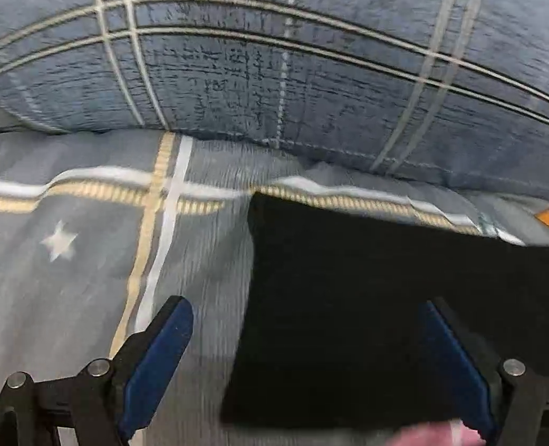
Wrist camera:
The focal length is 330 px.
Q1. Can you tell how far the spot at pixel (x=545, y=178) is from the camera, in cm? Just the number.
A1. 20.7

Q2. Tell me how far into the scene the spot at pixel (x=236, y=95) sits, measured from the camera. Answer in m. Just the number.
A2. 0.157

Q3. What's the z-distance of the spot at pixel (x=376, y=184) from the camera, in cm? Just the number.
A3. 20.9

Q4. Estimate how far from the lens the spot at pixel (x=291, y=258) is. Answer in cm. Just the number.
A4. 14.5

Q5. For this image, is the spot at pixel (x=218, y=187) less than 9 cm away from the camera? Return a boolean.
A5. false

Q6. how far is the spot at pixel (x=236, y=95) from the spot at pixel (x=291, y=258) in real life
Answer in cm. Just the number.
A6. 8.6

